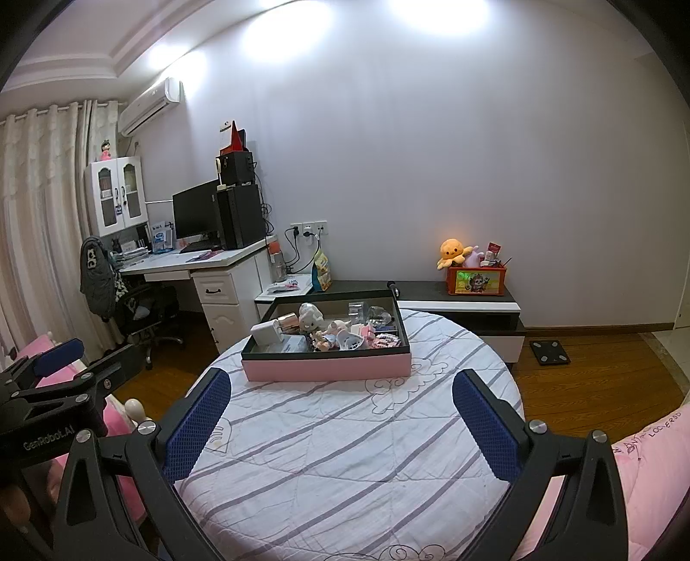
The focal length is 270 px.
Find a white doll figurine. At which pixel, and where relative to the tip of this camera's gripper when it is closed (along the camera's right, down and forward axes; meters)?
(311, 319), offset (-0.062, 0.014, 0.435)

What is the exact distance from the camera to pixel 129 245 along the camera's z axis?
195.1 cm

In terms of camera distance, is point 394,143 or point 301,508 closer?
point 301,508

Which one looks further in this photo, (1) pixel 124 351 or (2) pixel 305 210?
(2) pixel 305 210

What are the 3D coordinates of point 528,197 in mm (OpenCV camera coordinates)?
(1117, -582, 1201)

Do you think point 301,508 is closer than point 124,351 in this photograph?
No

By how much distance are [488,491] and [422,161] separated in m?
1.516

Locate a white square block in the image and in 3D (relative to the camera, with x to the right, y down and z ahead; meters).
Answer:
(266, 332), at (-0.133, 0.067, 0.472)

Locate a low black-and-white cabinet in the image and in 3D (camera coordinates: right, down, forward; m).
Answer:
[475,309], at (0.671, 0.065, 1.202)

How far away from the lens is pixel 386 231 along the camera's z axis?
5.061 feet

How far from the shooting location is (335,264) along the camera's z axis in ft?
5.632

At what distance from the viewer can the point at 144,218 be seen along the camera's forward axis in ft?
6.569

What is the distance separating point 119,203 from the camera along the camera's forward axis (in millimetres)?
1695

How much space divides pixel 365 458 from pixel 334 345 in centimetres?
24.5

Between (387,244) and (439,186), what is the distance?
0.472 meters

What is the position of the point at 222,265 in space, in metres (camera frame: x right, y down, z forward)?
(-0.611, -0.162, 1.294)

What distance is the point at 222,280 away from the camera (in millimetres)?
1335

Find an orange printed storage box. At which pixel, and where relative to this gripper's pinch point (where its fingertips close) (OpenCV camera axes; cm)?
(477, 281), offset (73.6, -11.7, 116.5)

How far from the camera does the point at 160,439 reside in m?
0.061

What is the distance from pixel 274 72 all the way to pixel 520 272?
2072mm

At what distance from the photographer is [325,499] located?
23.2 centimetres
